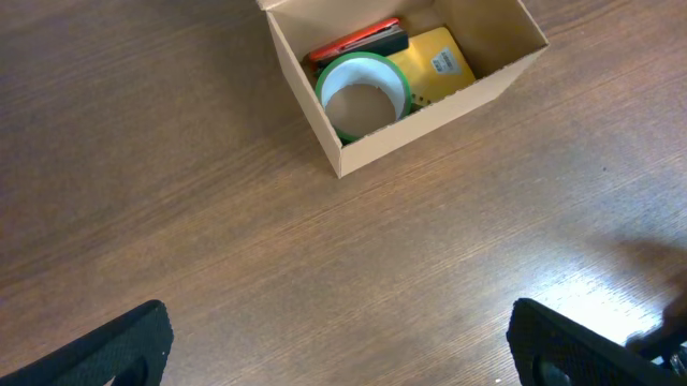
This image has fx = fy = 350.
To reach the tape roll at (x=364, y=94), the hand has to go right.
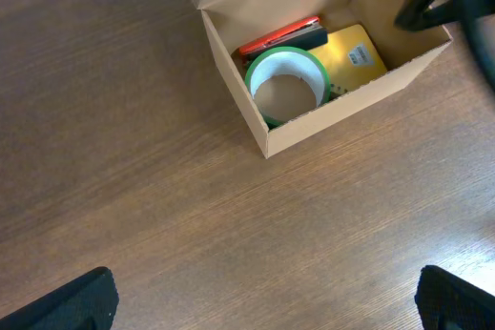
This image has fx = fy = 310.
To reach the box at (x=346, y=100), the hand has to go right.
